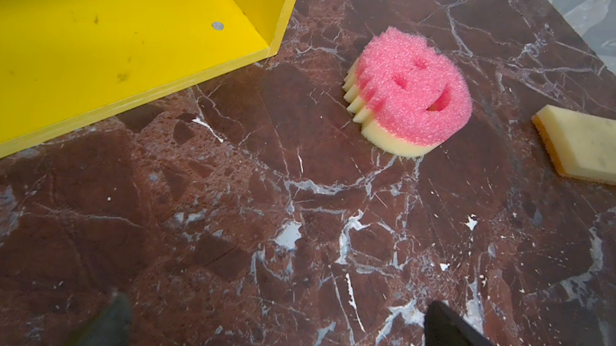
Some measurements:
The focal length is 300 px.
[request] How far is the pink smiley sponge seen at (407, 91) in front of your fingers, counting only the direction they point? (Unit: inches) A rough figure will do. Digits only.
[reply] 7
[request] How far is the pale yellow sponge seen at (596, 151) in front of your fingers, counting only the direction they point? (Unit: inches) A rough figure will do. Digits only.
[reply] 8
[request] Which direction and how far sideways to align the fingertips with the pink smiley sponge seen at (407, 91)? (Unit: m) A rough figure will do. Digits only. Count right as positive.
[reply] 0.11
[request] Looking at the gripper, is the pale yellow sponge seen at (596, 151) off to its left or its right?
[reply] right
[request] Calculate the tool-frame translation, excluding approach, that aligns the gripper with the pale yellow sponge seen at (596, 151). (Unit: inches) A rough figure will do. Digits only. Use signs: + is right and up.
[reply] [13, -2]
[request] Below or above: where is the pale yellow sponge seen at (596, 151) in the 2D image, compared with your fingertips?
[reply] above
